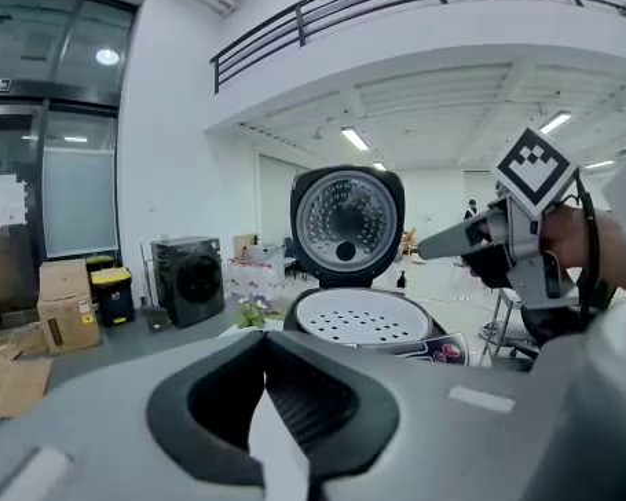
1. What's the camera depth reading for the spot at pixel (x=193, y=61)? Round it. Use a full sentence.
The depth at the spot at pixel (x=193, y=61) is 7 feet.
2. How far is the spot at pixel (x=421, y=92) from where the picture was taken? Round it. Use a full sentence.
The depth at the spot at pixel (x=421, y=92) is 7 feet.
3. Could you estimate how far the spot at pixel (x=284, y=103) is from the camera? Round it. Use a full sentence.
By my estimate, the spot at pixel (x=284, y=103) is 7 feet from the camera.
